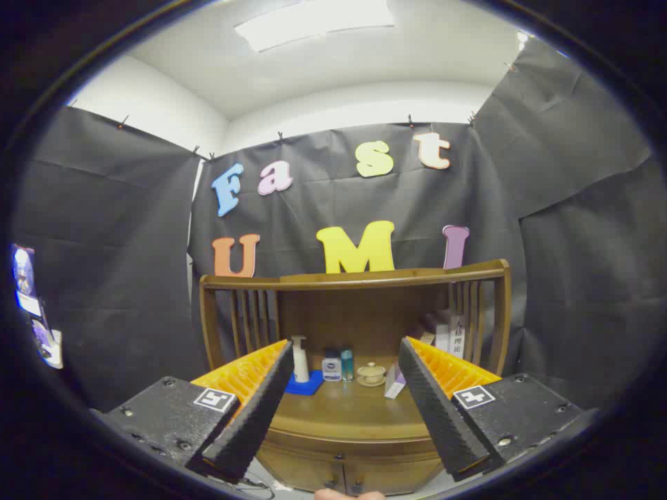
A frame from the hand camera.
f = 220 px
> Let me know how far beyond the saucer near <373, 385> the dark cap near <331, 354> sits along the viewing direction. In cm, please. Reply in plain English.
By about 8.5cm.
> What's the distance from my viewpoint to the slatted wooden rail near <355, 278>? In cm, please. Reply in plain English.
Somewhere near 30.5cm.
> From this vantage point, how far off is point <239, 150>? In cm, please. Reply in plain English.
It's about 129.5cm away.
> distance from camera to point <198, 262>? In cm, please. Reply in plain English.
I'd say 111.2cm.
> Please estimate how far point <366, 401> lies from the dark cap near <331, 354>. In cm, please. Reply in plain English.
About 19.8cm, straight-line.
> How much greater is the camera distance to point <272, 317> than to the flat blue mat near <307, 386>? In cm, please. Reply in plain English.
Roughly 13.6cm.
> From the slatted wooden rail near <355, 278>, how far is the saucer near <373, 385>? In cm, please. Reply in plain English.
It comes to 43.6cm.
